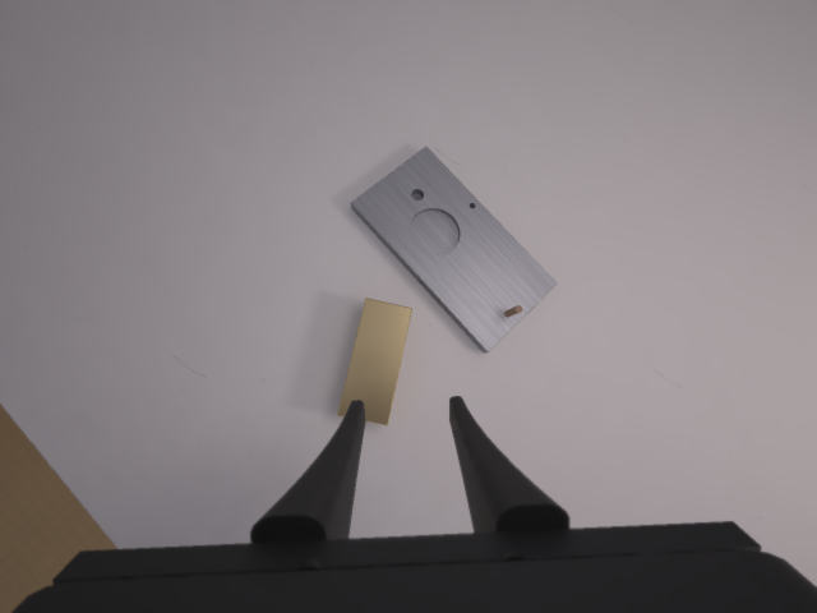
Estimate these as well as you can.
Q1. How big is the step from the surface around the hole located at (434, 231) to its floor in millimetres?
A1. 5 mm

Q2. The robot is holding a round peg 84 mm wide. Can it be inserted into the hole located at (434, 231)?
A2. no

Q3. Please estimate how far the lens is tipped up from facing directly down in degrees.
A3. 13°

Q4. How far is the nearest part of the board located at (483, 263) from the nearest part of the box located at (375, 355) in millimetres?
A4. 22 mm

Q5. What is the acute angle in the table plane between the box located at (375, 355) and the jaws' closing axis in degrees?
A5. 76°

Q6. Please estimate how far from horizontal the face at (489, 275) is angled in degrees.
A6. 0°

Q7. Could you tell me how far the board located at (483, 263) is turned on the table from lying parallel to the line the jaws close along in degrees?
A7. 50°

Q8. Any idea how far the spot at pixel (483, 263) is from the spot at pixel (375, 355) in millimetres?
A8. 109 mm

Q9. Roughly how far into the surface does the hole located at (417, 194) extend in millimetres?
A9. 7 mm

